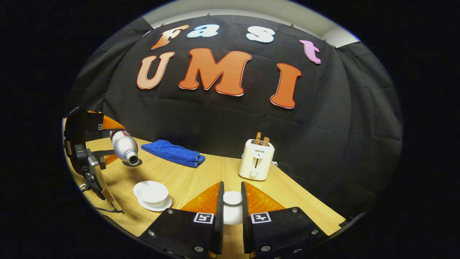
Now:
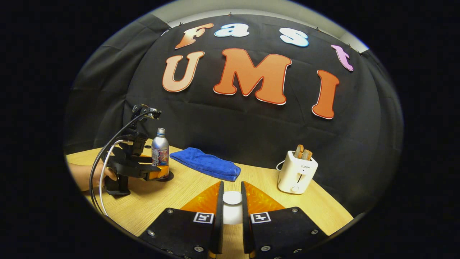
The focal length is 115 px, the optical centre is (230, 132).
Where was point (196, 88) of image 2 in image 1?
[165, 85]
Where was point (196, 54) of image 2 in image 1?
[167, 54]
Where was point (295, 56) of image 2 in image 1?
[256, 52]
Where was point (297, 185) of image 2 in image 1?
[255, 170]
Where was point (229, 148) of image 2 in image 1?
[193, 139]
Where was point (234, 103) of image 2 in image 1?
[197, 97]
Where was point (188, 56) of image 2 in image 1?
[160, 56]
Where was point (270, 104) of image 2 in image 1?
[229, 96]
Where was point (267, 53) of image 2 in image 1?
[229, 51]
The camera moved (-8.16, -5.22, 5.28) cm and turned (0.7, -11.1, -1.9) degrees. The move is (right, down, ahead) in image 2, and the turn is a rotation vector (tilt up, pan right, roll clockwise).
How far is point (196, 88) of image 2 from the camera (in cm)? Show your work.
Match in image 1: (165, 85)
Lens distortion: too large to triangulate
Depth ≈ 58.3 cm
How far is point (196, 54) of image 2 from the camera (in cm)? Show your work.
Match in image 1: (167, 54)
Lens distortion: too large to triangulate
Depth ≈ 52.3 cm
